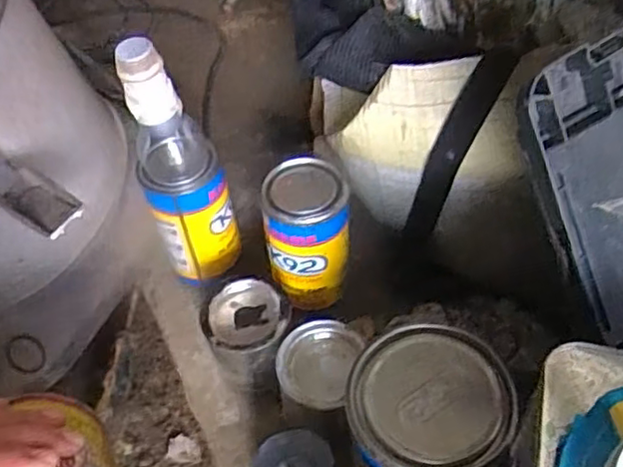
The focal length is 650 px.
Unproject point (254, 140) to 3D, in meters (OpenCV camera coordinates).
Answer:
(-0.067, -0.108, 0.751)

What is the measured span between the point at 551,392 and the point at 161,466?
15.75 inches

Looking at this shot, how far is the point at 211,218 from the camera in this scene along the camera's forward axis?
562 millimetres

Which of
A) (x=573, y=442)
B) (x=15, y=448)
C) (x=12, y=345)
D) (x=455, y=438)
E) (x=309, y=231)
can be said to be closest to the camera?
(x=573, y=442)

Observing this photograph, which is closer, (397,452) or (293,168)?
(397,452)

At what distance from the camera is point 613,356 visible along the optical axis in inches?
11.24

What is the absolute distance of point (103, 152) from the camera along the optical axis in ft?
1.920

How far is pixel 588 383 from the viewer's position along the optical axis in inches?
11.03

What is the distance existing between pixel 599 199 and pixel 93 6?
0.813 meters

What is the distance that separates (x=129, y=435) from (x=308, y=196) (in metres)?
0.283

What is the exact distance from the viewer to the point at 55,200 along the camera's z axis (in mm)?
450

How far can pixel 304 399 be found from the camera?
48.0cm

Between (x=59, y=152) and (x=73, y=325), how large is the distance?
6.60 inches

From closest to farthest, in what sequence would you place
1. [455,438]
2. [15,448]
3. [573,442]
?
[573,442] < [15,448] < [455,438]

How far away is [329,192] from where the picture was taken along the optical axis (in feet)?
1.677

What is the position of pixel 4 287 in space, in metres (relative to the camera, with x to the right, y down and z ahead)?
(-0.264, 0.047, 0.557)

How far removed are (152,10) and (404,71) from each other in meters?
0.572

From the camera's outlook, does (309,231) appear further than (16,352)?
No

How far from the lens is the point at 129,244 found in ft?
2.078

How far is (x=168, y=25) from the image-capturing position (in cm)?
91.6

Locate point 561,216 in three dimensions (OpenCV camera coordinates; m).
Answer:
(0.129, -0.009, 0.334)

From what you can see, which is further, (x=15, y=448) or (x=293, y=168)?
(x=293, y=168)

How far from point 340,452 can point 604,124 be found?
291 millimetres
